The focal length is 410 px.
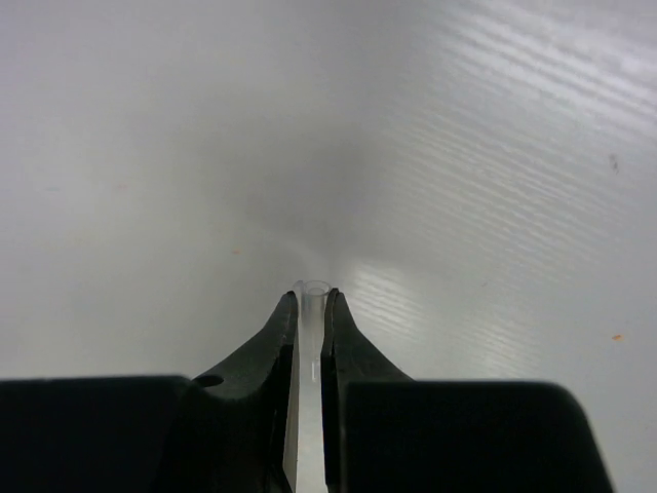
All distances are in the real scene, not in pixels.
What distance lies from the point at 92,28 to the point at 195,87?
50 mm

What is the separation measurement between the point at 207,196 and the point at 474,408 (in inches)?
6.79

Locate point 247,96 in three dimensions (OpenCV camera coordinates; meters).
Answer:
(-0.035, -0.064, 0.170)

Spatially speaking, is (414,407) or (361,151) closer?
(414,407)

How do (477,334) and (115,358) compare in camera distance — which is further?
(115,358)

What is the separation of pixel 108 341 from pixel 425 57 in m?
0.213

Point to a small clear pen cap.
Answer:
(313, 319)

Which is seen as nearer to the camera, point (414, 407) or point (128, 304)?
point (414, 407)

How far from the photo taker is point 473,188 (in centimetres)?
16.8

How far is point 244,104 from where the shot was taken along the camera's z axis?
171 mm

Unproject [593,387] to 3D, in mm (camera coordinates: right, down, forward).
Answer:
(123, 64, 187)

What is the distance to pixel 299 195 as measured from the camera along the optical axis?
0.180 m

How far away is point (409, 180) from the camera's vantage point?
0.560 feet

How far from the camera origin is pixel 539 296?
0.178 metres

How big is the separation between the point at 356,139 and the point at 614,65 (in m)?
0.098

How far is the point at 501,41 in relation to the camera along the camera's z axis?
5.89 inches

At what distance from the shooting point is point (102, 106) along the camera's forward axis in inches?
7.11

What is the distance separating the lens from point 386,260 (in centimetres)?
18.3
